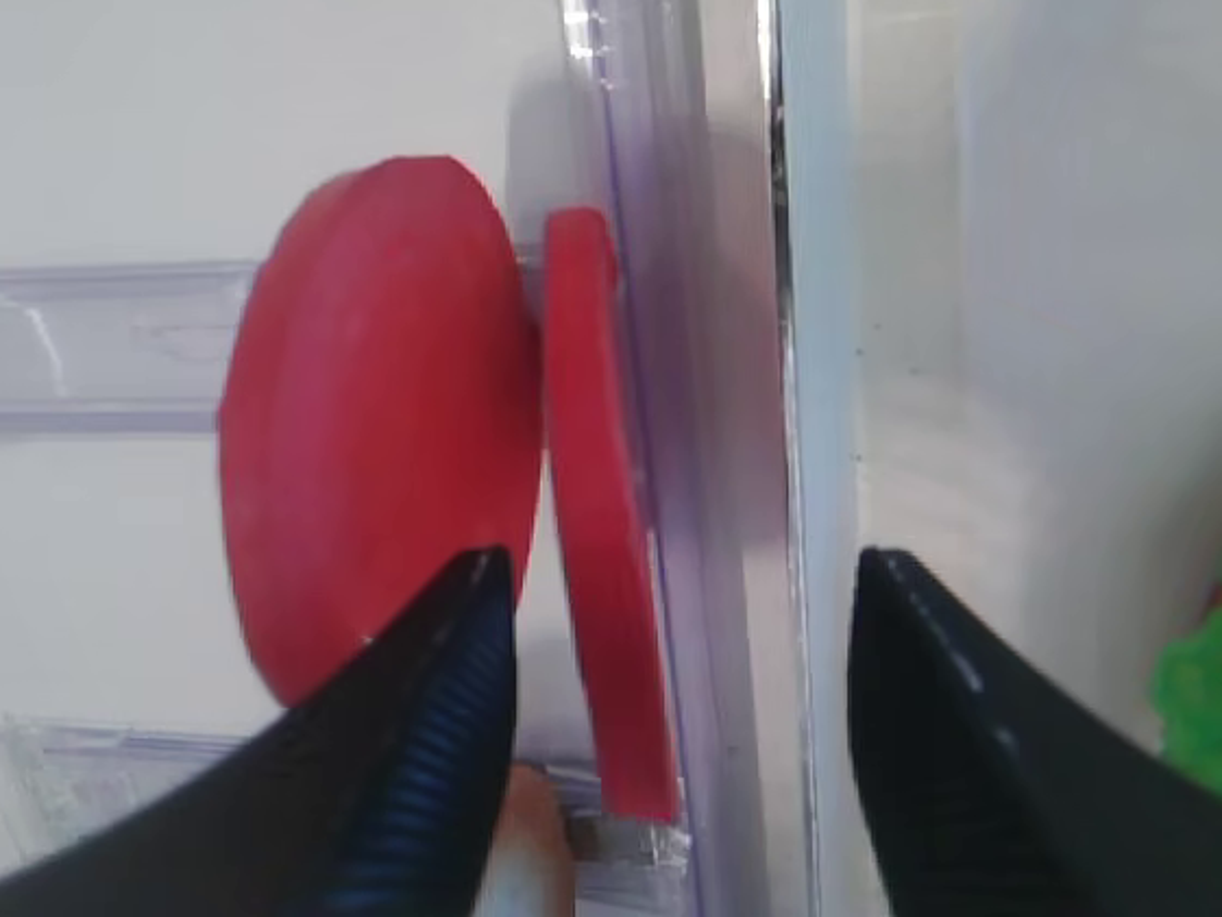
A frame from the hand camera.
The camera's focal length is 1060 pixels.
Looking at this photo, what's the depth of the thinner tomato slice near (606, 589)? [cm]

about 11.7 centimetres

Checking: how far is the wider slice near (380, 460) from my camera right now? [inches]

about 5.1 inches

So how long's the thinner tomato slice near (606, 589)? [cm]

about 7.7 centimetres

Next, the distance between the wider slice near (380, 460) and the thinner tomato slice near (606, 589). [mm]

about 33 millimetres

